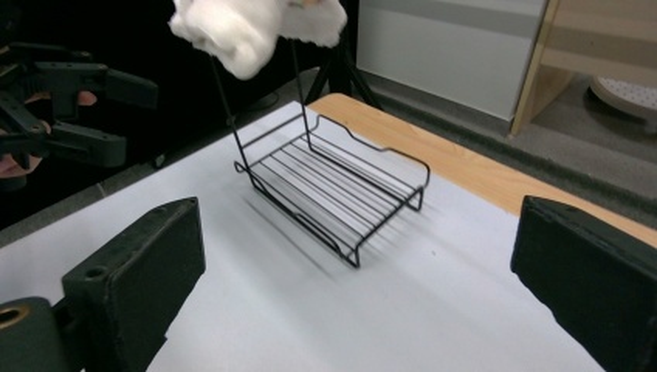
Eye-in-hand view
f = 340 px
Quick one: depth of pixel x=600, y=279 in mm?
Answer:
69
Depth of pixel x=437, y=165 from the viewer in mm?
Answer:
480
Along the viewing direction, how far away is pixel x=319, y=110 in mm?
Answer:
626
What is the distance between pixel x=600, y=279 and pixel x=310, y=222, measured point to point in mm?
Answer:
346
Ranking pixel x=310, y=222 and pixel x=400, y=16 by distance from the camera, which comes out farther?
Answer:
pixel x=400, y=16
